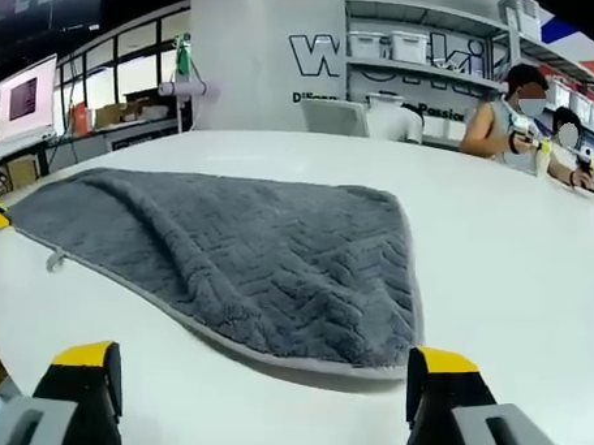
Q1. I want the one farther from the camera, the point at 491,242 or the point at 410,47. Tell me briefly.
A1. The point at 410,47 is further.

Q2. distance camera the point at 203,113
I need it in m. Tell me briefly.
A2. I'd estimate 2.69 m.

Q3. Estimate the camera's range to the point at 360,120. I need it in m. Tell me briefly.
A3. About 1.20 m from the camera.

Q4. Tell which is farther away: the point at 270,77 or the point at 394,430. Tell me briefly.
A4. The farther one is the point at 270,77.

